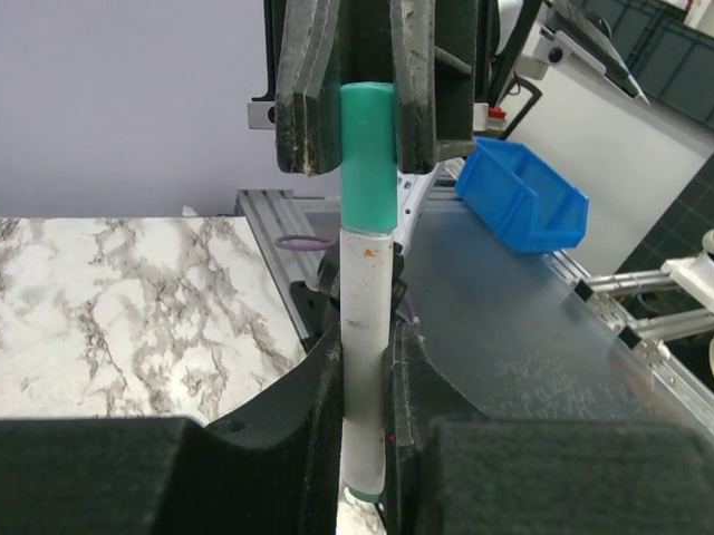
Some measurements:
[request] What is the distance between the camera and the teal cap at (368,156)?
(A) 9.4cm
(B) 6.1cm
[reply] A
[request] Could you work out the distance between the teal cap at (368,156) and the spot at (67,350)?
(A) 11.0cm
(B) 29.3cm
(C) 47.6cm
(D) 18.0cm
[reply] C
[request] Range to the spot at (60,293)?
(A) 22.2cm
(B) 34.0cm
(C) 14.4cm
(D) 52.2cm
[reply] D
[request] Quick one: the spot at (92,105) or the pen at (366,334), which is farther out from the camera?
(A) the spot at (92,105)
(B) the pen at (366,334)
[reply] A
[request] How far is the spot at (67,350) from me, looking through this camera?
(A) 96.0cm
(B) 47.1cm
[reply] B
[request] What's the length of the vector from the spot at (63,23) to the pen at (366,334)?
(A) 57.6cm
(B) 28.4cm
[reply] A
[request] What's the difference between how far the spot at (263,215) is and how far the spot at (63,23) is from the camera?
(A) 36.7cm
(B) 19.8cm
[reply] B
[request] The spot at (50,109) is less than 40cm from camera, true?
(A) Yes
(B) No
[reply] B
